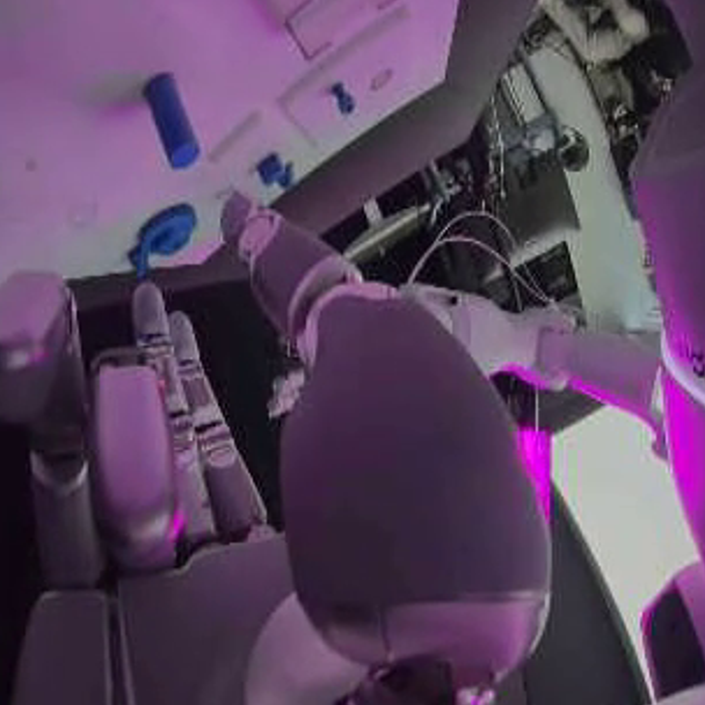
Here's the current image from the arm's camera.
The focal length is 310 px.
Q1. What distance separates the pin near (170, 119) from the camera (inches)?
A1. 4.4in

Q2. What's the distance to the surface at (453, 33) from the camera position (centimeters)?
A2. 23.7cm

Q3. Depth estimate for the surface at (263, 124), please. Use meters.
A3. 0.214m

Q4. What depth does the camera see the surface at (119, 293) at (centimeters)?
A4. 33.6cm

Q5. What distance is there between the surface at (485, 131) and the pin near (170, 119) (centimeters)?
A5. 78.1cm

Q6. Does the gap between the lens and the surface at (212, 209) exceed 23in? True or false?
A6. false

